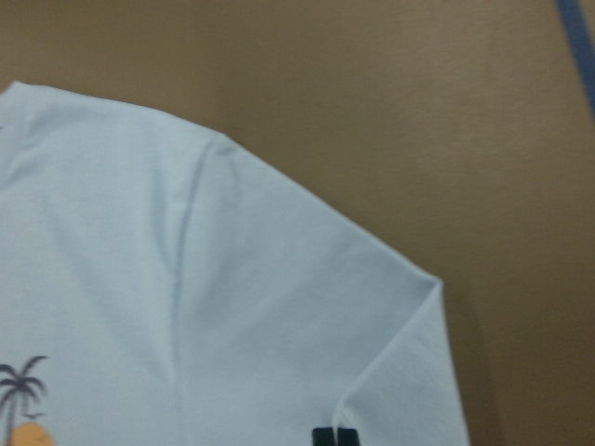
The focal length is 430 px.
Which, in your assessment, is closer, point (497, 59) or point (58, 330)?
point (497, 59)

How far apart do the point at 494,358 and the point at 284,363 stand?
91 millimetres

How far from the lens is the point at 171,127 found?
249 mm

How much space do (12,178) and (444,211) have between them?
265 millimetres

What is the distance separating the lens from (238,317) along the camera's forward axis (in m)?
0.206

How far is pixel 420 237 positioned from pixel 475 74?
0.086 metres

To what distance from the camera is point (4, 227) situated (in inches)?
10.57

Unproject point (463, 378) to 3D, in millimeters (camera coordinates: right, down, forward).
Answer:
(69, 66, 181)

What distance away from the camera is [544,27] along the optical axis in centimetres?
20.8

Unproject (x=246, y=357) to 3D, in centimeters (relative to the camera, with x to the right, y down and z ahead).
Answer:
(-2.4, 6.3, 20.1)

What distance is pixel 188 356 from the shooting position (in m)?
0.208

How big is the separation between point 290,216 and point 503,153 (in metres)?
0.104

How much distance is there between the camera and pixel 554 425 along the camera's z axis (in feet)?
0.552

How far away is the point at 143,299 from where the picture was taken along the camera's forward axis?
0.736 ft

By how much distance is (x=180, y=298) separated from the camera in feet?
0.712

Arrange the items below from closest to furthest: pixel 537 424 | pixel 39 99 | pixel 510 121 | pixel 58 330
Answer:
pixel 537 424 < pixel 510 121 < pixel 58 330 < pixel 39 99

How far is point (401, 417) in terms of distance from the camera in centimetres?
17.4

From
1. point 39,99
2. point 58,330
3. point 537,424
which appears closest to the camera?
point 537,424

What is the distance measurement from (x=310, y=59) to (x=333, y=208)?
0.088m

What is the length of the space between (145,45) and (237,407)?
0.224 meters

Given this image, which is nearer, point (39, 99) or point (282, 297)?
point (282, 297)

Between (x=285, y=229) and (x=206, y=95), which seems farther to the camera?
(x=206, y=95)

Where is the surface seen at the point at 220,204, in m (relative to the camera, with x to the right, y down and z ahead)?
(-0.041, -0.009, 0.224)
